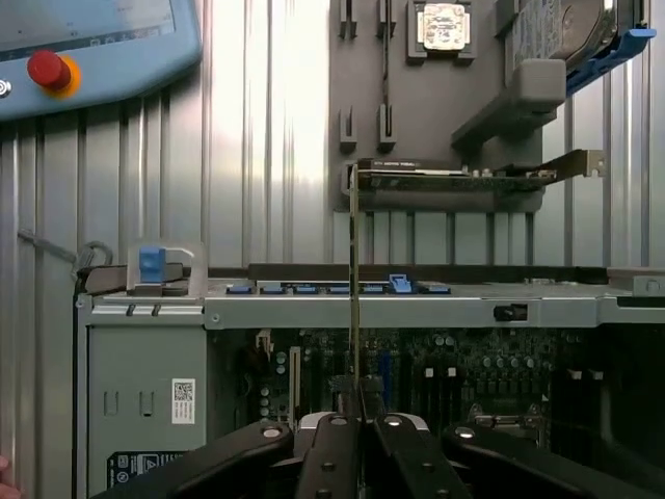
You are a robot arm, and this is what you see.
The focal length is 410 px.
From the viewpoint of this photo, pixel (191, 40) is 0.36 m away.
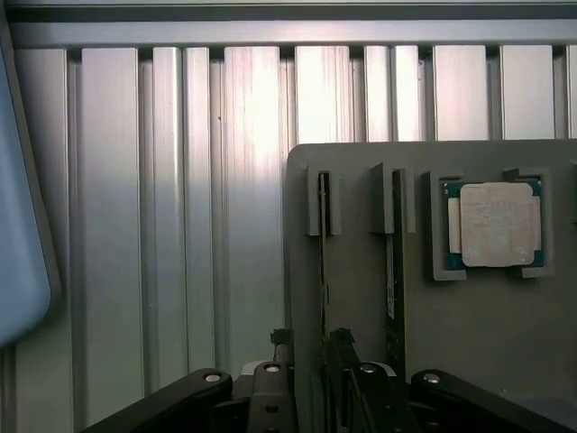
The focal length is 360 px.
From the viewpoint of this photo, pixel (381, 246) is 0.19 m away.
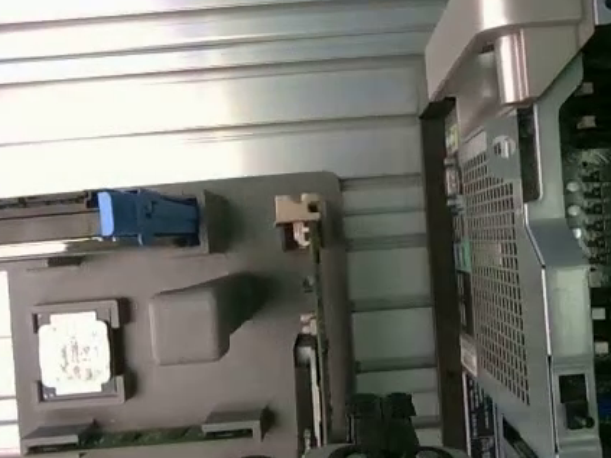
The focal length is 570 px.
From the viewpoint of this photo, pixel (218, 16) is 0.38 m away.
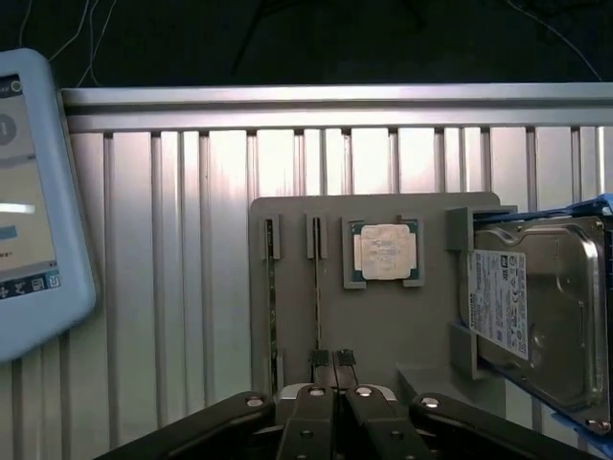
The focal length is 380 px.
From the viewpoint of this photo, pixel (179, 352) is 0.31 m away.
